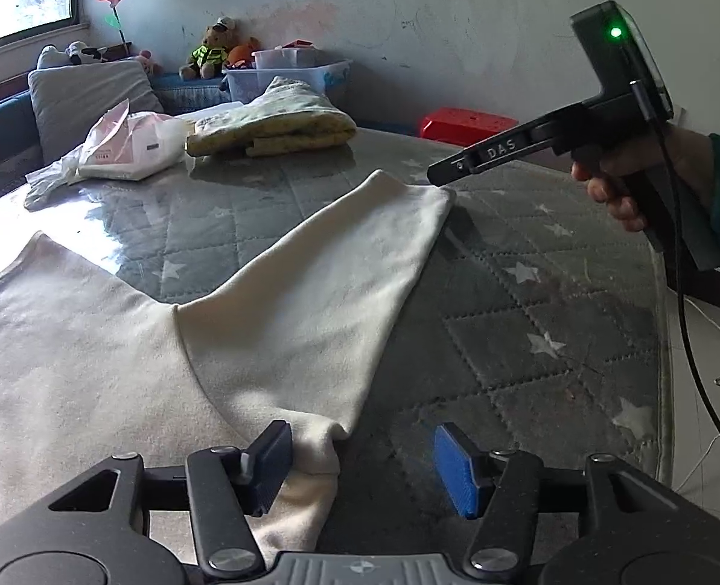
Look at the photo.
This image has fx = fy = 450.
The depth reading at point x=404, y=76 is 153.1 cm.
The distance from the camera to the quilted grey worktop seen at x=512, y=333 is 23.3 cm.
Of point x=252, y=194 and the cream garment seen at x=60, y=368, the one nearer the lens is the cream garment seen at x=60, y=368.
